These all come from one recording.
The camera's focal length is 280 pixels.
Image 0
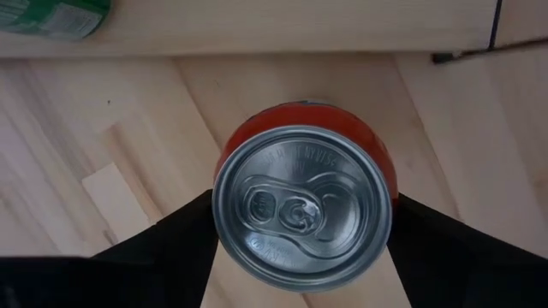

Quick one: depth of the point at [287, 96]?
193 mm
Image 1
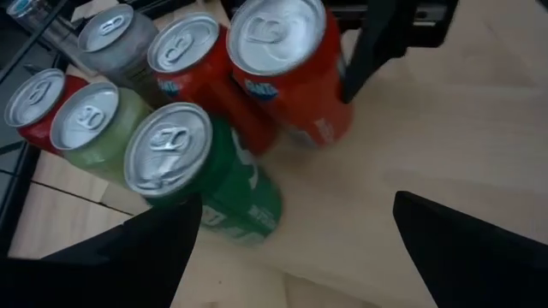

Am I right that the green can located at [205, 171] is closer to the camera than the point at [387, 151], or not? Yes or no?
yes
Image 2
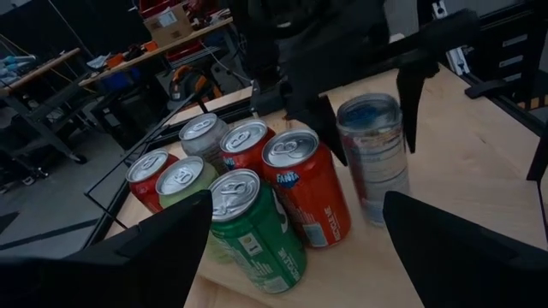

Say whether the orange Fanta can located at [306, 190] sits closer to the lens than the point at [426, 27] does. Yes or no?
no
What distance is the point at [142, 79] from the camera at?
2962 mm
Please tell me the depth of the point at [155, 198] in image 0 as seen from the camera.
233 mm
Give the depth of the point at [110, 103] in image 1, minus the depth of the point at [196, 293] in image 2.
-182 mm
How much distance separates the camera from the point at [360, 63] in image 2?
186 mm
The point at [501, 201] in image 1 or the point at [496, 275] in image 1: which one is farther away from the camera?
the point at [501, 201] in image 1
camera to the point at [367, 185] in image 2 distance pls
256 mm
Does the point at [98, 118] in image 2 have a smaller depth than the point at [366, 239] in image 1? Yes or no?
no
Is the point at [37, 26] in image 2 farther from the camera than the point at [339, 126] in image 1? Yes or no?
yes
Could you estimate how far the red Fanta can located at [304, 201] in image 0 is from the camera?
81 mm
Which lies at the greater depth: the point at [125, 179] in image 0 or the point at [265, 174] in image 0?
the point at [125, 179] in image 0
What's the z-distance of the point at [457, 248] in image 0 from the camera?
65 mm
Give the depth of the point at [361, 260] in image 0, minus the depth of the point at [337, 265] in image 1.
-123 mm
